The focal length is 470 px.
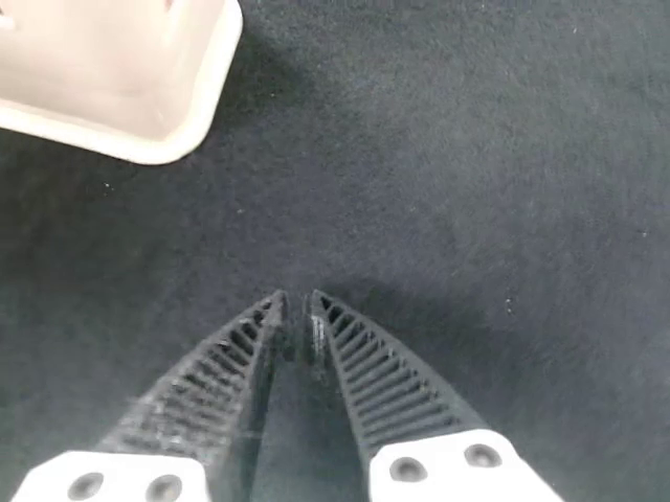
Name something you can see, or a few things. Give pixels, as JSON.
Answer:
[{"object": "basket", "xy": [127, 85]}]

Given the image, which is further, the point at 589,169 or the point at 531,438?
the point at 589,169

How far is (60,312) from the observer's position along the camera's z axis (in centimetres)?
13.0

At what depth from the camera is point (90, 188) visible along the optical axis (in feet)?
0.45

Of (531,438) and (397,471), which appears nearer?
(397,471)

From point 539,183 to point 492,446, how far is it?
99 mm

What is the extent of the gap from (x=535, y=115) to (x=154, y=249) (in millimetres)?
128

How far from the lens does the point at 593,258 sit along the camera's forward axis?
0.15 meters

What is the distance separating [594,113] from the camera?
16.0 centimetres

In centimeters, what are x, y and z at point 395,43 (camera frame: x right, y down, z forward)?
(2.2, -6.7, 15.9)

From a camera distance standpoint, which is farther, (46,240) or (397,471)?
(46,240)

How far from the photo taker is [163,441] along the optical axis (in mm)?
79

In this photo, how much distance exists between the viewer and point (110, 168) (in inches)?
5.52

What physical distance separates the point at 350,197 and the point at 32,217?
0.299 ft

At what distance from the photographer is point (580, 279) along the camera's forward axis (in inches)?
5.73

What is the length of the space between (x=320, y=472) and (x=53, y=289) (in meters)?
0.09

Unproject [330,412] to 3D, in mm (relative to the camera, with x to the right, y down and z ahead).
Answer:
(0, 44, 123)

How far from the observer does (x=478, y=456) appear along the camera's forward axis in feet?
0.26
